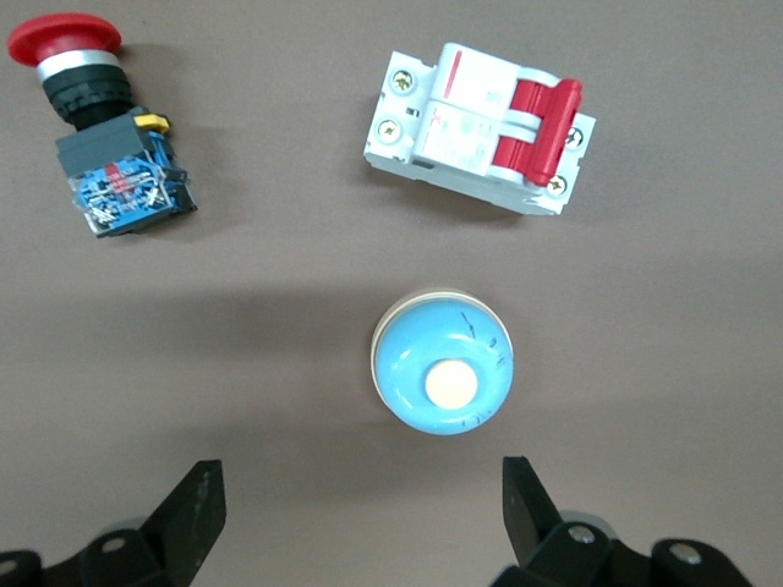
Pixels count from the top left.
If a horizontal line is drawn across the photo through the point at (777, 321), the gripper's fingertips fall below it.
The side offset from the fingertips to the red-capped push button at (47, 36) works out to 11.3cm left.
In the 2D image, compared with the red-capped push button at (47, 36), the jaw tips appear lower.
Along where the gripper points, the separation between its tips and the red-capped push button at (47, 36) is 2.3cm.
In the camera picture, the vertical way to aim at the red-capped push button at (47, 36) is up.
